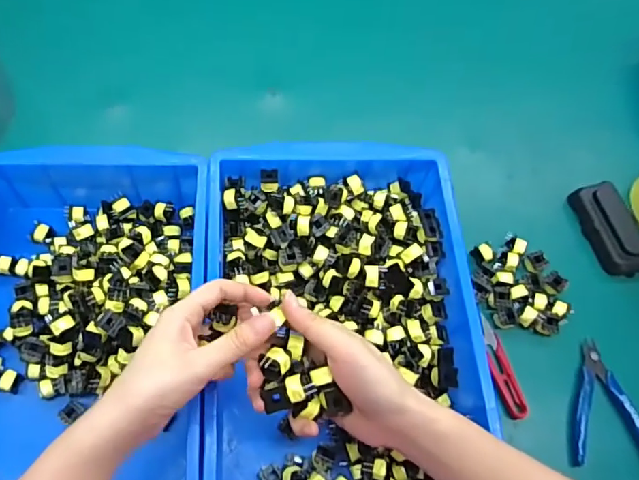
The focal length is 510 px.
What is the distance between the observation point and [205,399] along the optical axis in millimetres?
390

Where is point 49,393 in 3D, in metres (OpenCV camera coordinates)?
(-0.247, 0.140, 0.437)

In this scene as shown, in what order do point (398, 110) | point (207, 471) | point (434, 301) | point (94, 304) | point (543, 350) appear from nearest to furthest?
point (207, 471) < point (94, 304) < point (434, 301) < point (543, 350) < point (398, 110)

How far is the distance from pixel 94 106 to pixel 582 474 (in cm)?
69.3

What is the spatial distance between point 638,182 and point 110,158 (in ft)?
1.88

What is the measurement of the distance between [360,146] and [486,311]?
214 millimetres

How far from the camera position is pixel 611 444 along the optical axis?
502 mm

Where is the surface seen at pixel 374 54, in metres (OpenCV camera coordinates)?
(0.072, -0.258, 0.742)

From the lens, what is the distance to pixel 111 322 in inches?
16.30

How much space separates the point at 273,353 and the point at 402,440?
0.10 m

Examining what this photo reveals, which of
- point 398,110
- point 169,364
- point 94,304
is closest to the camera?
point 169,364

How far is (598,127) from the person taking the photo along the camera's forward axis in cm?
65.8

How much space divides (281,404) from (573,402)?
1.049 ft

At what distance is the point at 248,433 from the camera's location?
18.17 inches

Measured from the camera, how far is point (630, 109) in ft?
2.24

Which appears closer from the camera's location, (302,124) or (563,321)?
(563,321)

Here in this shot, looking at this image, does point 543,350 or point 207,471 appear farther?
point 543,350

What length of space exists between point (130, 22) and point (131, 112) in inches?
4.92

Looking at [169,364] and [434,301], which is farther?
[434,301]

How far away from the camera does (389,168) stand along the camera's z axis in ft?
1.78

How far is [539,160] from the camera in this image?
0.65m

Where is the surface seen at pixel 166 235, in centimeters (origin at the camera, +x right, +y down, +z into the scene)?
(-16.0, -0.4, 51.7)

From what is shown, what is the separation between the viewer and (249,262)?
1.634 ft
